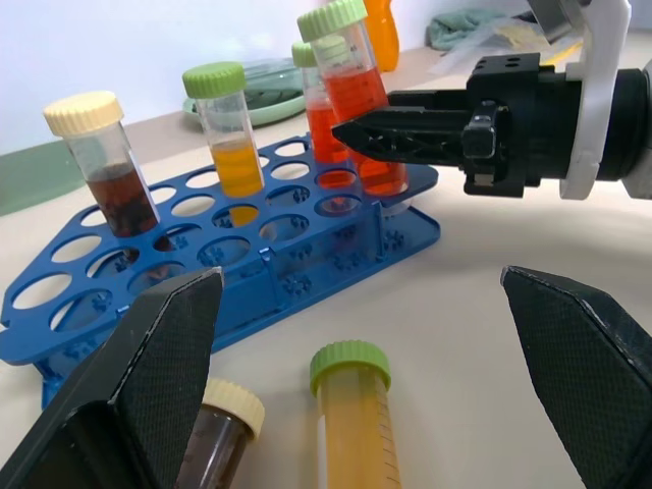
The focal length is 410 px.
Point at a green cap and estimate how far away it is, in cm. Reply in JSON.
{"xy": [211, 80], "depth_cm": 21.4}
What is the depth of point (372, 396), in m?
0.158
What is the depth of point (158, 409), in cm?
6.6
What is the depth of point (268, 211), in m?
0.240
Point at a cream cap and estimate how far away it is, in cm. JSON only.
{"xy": [79, 114], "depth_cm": 19.3}
